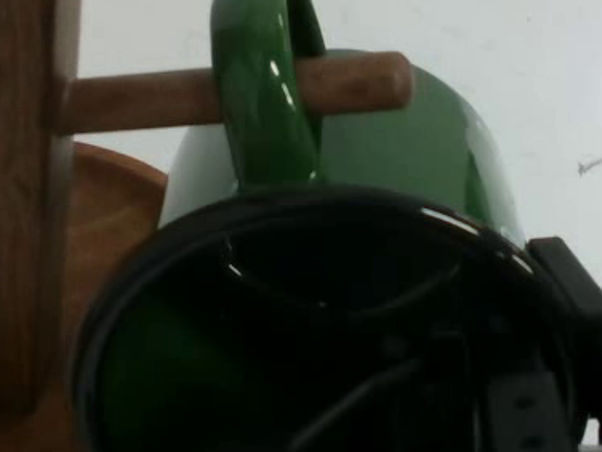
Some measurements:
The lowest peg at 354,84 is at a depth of 15.9 cm.
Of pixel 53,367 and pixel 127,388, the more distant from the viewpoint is pixel 53,367.
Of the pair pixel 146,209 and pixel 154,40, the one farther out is pixel 154,40.
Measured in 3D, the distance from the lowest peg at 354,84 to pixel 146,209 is 16.4 cm.
